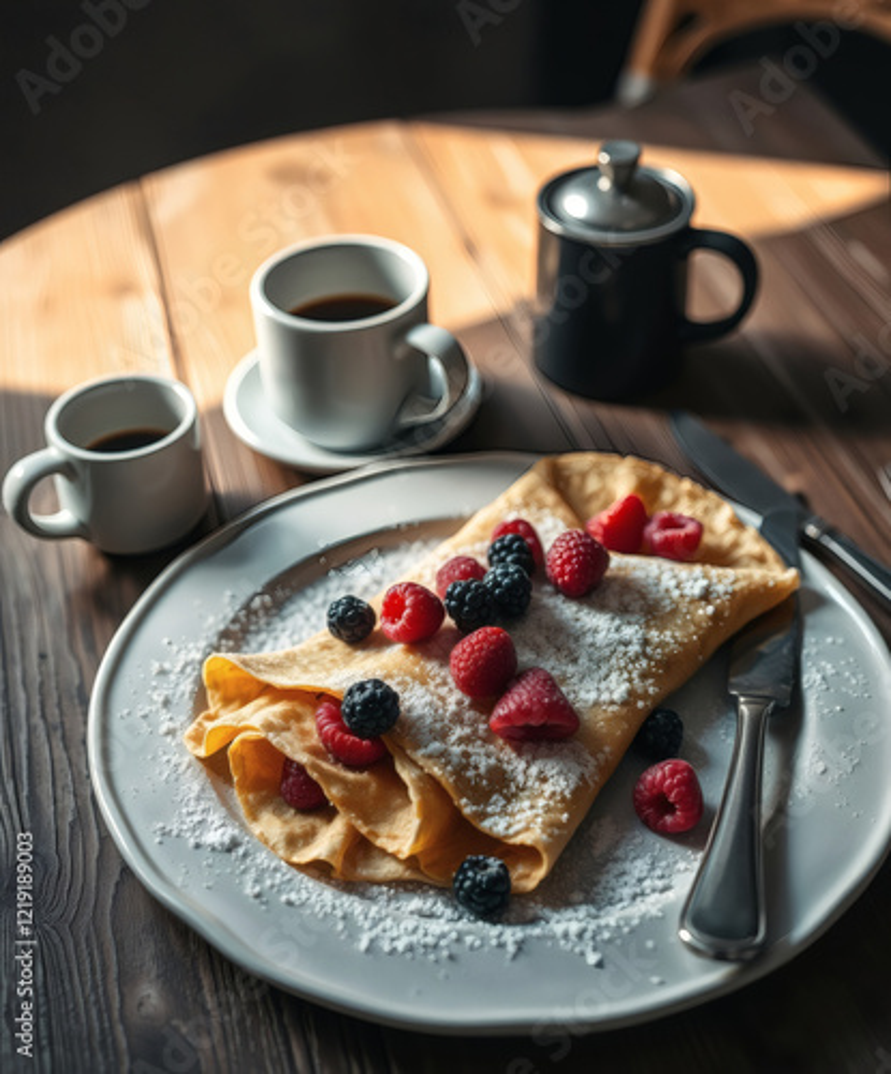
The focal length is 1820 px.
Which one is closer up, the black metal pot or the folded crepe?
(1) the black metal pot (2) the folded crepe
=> 2
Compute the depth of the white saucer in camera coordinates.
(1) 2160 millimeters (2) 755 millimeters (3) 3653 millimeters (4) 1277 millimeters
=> 2
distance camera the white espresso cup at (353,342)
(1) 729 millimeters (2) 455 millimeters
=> 1
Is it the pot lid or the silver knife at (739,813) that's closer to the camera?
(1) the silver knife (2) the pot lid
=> 1
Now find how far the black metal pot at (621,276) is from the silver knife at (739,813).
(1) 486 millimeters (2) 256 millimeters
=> 2
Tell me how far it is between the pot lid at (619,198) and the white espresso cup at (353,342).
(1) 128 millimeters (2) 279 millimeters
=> 1
